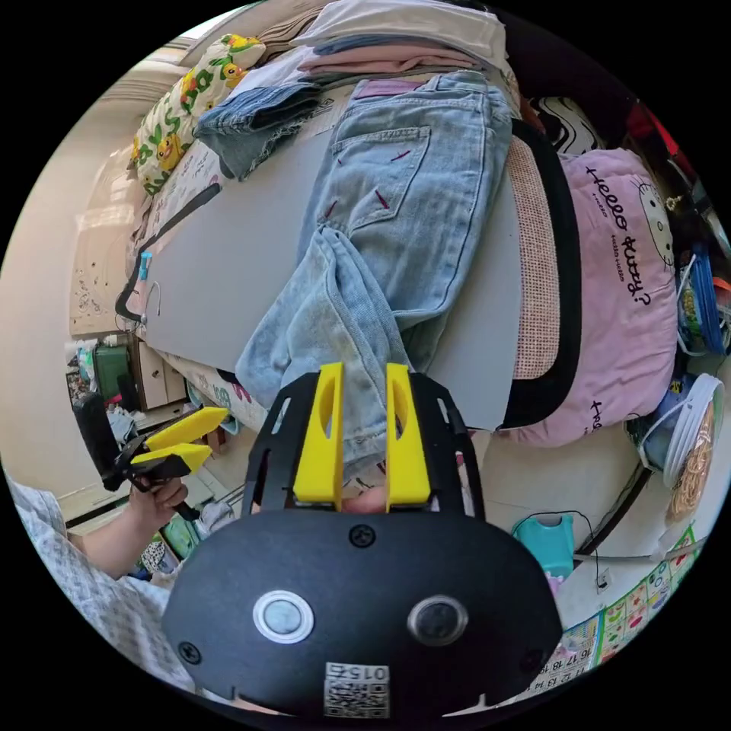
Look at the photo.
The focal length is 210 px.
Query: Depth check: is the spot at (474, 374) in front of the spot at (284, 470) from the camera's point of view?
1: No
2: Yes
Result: 1
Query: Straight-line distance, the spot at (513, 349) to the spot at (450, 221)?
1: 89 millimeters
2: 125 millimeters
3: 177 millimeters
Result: 2
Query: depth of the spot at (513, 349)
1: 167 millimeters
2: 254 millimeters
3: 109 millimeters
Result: 1
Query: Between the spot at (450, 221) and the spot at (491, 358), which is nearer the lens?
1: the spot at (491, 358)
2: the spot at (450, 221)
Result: 2
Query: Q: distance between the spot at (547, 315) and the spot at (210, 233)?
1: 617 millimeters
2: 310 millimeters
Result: 1
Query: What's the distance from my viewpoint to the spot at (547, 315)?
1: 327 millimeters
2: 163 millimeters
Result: 2
